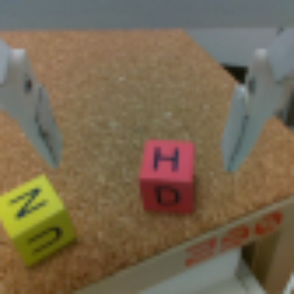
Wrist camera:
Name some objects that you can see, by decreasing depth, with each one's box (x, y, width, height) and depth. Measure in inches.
red letter cube: [140, 140, 56, 74]; 9.6 in
yellow letter cube: [0, 175, 74, 91]; 8.9 in

